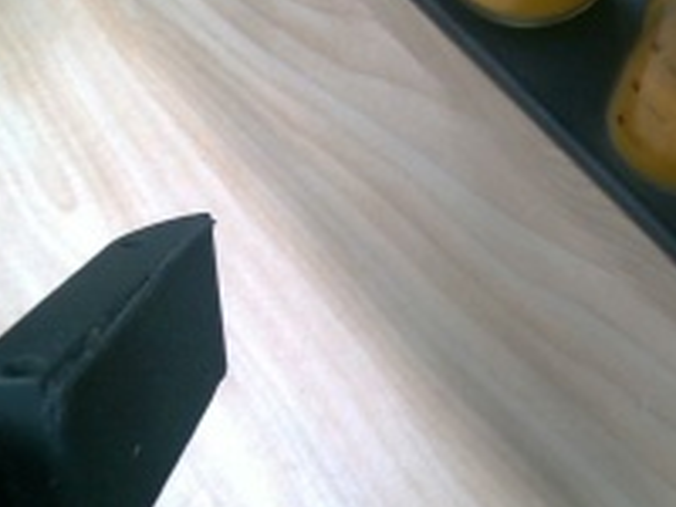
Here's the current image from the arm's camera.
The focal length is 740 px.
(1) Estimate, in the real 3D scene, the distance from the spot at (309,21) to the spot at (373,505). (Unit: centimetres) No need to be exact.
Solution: Around 19 cm
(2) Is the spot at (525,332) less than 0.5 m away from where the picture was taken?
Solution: Yep
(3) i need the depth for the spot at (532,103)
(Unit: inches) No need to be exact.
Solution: Around 11 in
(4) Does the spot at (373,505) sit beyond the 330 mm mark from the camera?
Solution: Nope
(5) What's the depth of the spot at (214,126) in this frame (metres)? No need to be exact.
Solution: Around 0.30 m
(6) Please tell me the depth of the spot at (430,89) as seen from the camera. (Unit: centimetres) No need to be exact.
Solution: Around 29 cm
